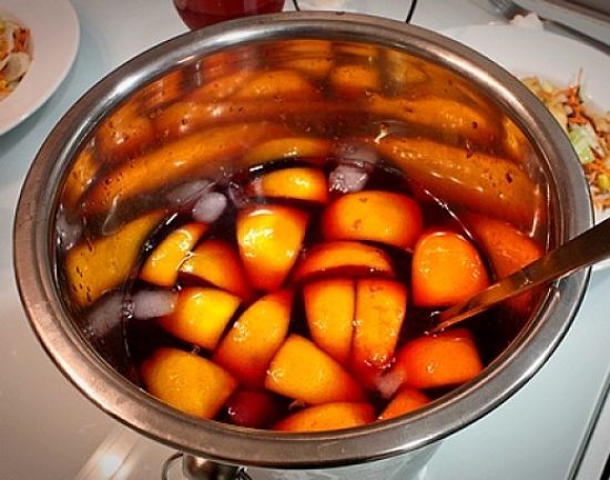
**Question:** I'd like to know the width of the sliced orange seen at (376, 326).
**Answer:** approximately 2.0 centimeters

